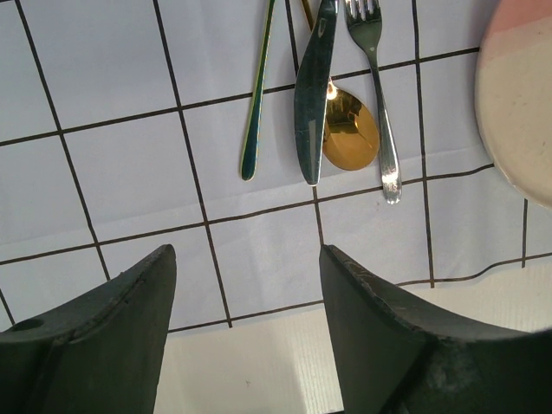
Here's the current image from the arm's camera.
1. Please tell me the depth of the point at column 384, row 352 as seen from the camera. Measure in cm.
Roughly 7.9 centimeters from the viewpoint.
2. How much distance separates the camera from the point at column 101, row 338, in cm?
Around 7.2 centimeters.
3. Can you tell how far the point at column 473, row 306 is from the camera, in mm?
It's 321 millimeters away.
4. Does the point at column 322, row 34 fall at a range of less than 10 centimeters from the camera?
No.
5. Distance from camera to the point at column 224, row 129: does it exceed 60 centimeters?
No.
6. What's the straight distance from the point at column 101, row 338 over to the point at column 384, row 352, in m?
Close to 0.058 meters.
